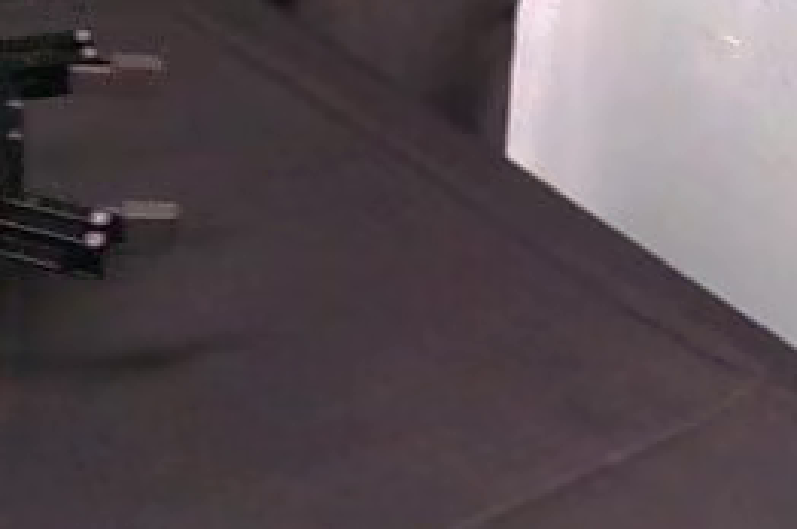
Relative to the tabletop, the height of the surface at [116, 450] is 0.0 cm.
